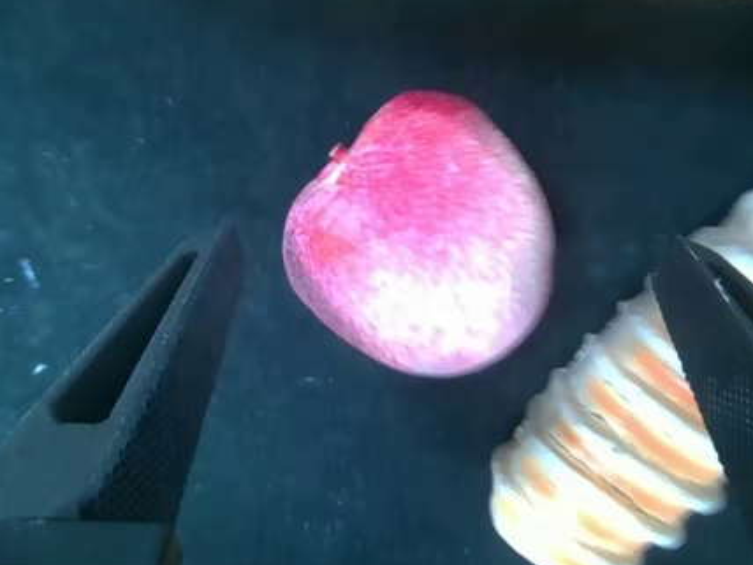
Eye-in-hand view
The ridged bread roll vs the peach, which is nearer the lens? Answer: The peach
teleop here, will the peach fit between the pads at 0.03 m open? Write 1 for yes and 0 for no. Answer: 0
